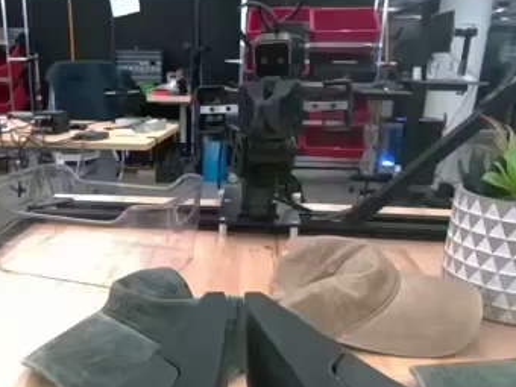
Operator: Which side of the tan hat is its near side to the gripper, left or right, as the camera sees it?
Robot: Left.
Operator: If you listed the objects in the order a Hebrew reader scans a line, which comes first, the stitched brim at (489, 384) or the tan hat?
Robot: The stitched brim.
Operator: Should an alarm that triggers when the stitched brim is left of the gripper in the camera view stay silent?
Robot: Yes.
